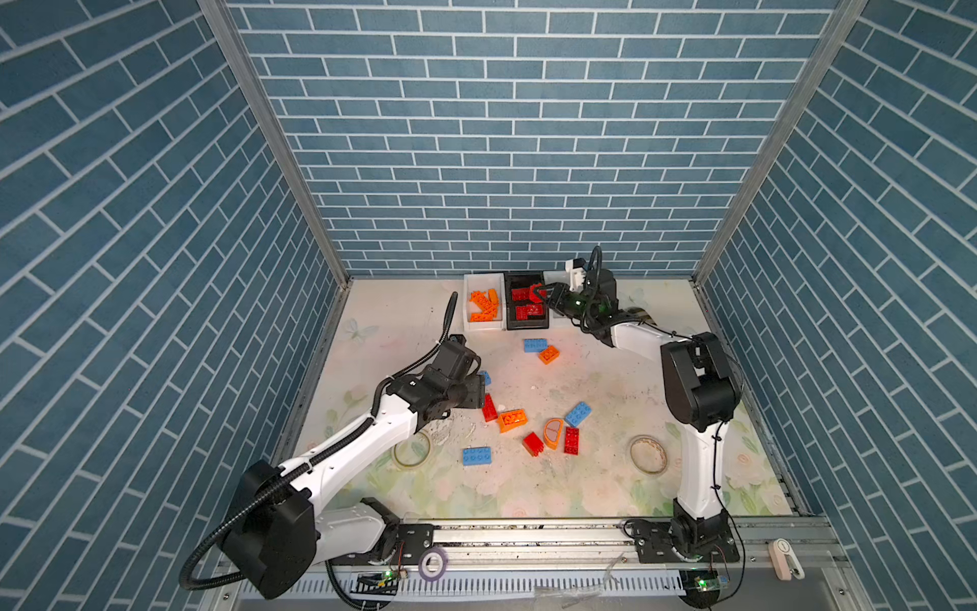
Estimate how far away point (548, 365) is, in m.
1.023
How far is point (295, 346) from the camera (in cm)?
100.5
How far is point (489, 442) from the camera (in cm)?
88.9
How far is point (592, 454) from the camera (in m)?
0.875
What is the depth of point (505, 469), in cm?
85.4
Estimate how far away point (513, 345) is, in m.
1.069
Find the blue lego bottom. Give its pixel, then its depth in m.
(481, 455), 0.853 m
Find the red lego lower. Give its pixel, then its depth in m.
(534, 444), 0.867 m
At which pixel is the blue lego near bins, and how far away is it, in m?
(537, 344), 1.047 m
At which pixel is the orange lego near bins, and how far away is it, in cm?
(549, 354), 103.3 cm
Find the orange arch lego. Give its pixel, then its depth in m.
(552, 426), 0.883 m
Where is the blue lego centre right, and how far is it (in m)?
(581, 412), 0.925 m
